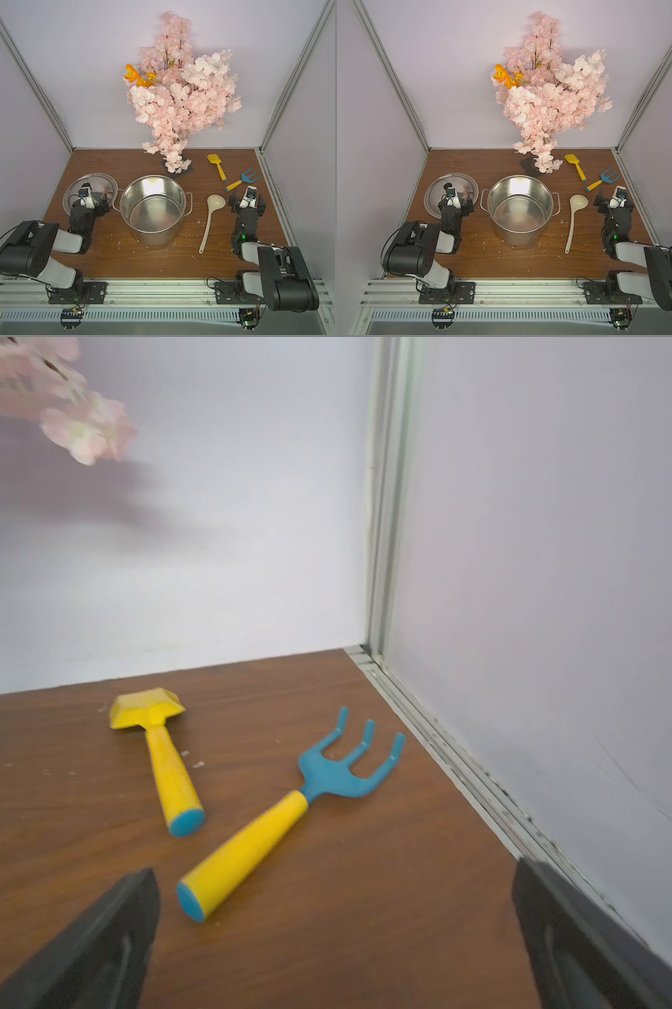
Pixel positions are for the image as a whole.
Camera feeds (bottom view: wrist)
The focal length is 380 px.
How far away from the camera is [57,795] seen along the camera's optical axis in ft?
1.024

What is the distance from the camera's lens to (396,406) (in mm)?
440

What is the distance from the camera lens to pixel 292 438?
1.432 ft

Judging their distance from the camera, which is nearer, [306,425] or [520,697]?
[520,697]

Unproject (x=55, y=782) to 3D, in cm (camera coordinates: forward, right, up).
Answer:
(32.5, -25.5, -9.2)

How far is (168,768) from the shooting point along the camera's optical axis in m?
0.308

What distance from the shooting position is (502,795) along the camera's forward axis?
1.170ft

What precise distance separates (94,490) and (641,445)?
1.524ft

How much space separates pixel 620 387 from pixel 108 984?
0.364 m

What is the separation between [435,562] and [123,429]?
0.324 m

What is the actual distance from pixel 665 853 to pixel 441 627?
0.256 metres

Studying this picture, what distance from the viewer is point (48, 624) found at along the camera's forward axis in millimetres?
411

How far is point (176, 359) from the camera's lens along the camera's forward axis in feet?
1.196

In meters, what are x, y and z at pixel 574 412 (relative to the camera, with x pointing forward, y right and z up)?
(0.276, 0.167, 0.171)

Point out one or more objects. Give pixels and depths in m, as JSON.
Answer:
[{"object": "yellow handle", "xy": [292, 820], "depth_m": 0.287}, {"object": "yellow shovel", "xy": [157, 756], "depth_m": 0.321}]

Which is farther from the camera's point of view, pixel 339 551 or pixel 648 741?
pixel 339 551

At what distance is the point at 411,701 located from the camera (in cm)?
48.6

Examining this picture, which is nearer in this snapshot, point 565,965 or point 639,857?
point 565,965
